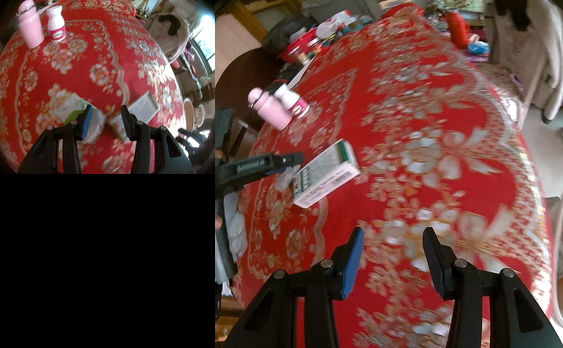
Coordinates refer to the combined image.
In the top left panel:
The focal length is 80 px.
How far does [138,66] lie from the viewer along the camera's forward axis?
213 millimetres

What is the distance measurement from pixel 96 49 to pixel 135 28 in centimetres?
29.1

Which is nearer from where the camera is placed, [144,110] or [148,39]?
[144,110]

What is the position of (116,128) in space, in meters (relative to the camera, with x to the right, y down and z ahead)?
(0.016, 0.064, 0.117)

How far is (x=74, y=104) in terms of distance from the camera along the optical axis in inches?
5.09

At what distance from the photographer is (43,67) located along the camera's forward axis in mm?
150

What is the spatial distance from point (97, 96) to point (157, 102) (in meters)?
0.155

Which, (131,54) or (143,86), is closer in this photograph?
(143,86)

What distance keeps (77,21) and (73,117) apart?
345mm

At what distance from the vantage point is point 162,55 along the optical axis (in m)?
0.285

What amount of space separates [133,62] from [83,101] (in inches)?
6.60

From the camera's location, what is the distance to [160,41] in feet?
1.993

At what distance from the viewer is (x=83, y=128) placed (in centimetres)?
7.2

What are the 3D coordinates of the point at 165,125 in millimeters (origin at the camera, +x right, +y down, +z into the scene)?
(165, 105, 169)

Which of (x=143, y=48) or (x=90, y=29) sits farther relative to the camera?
(x=143, y=48)

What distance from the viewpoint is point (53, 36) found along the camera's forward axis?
16.0 cm

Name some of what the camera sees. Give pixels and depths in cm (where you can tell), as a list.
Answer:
- white printed box (143, 107): 14.0 cm
- pink bottle (30, 26)
- red flowered tablecloth (114, 44): 22.5 cm
- cloth-draped chair (175, 33)
- pink label (58, 33): 16.0 cm

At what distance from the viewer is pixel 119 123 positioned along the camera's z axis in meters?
0.120
